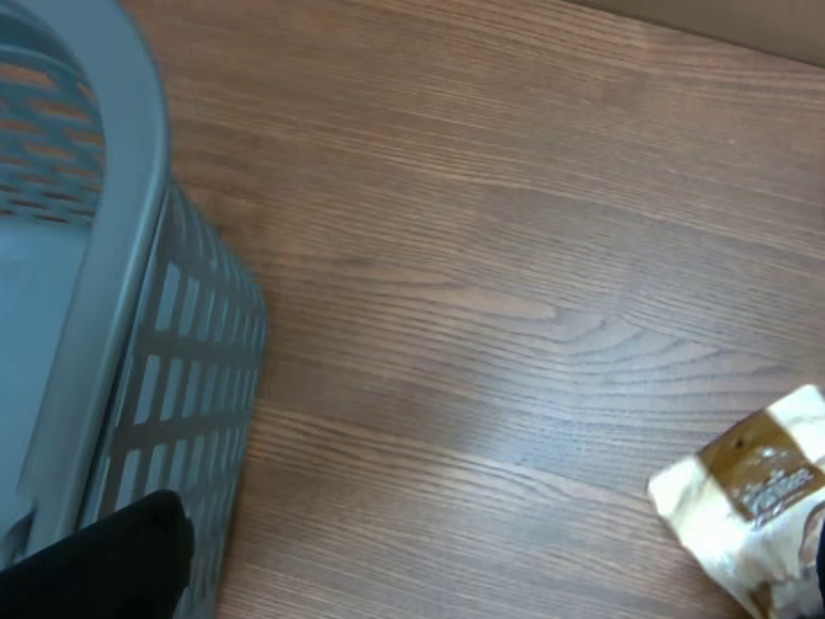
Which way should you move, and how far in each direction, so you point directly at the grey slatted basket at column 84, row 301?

Jog 0.105 meters left and 0.009 meters up.

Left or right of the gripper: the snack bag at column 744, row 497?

Right, as far as I can tell.

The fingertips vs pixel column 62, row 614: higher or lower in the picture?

In the picture, the fingertips appear higher than pixel column 62, row 614.

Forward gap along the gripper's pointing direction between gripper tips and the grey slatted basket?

0.071 meters.

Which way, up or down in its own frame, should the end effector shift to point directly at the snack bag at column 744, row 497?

Shift down.

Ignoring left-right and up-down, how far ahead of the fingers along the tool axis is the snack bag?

0.244 meters in the pointing direction.

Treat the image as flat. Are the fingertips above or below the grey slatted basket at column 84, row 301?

The fingertips appear below the grey slatted basket at column 84, row 301 in the image.

